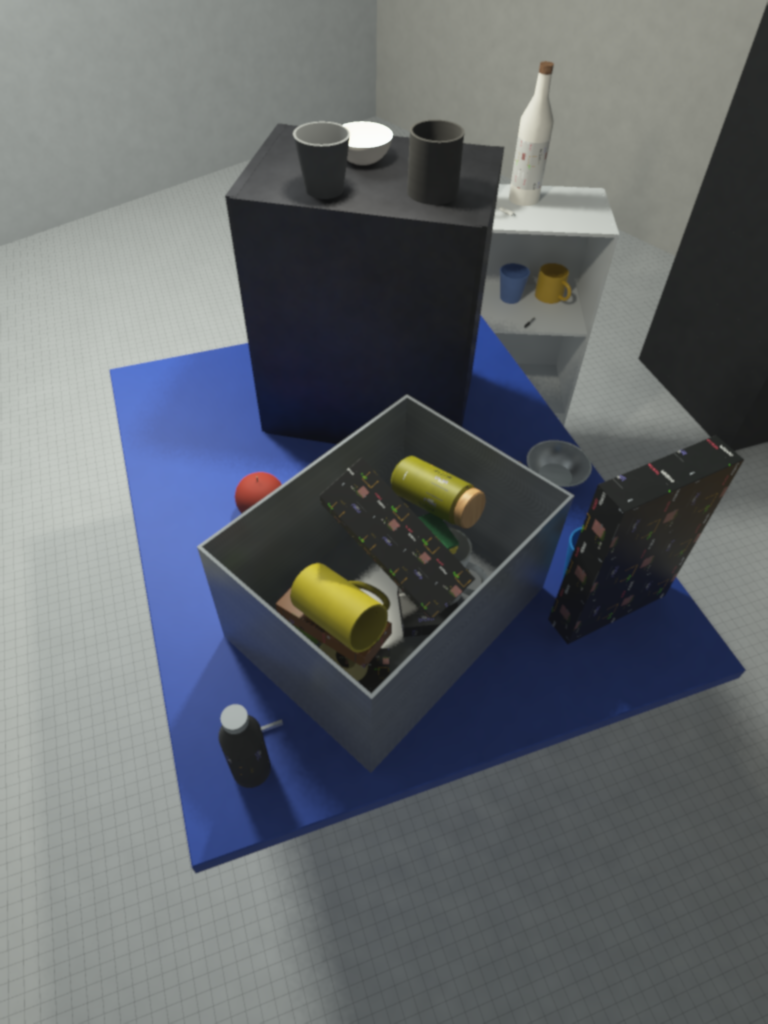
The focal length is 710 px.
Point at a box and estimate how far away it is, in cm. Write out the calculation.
Position in the image: (396, 539)
Opposite edges: (339, 478), (453, 600)
Span in the image = √((453 − 339)² + (600 − 478)²) = 167 px
Real span ≈ 21.0 cm
Depth = focal length × real span / span in the image = 710 × 21.0 / 167 = 89.3 cm
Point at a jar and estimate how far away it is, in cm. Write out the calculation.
Position in the image: (438, 492)
Opposite edges: (394, 470), (480, 513)
Span in the image = √((480 − 394)² + (513 − 470)²) = 96 px
Real span ≈ 13.7 cm
Depth = focal length × real span / span in the image = 710 × 13.7 / 96 = 101.3 cm
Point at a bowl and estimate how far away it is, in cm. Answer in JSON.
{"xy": [367, 138], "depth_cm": 108.5}
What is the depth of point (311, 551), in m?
1.111
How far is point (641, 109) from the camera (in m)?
3.020
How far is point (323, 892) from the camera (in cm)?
153.0
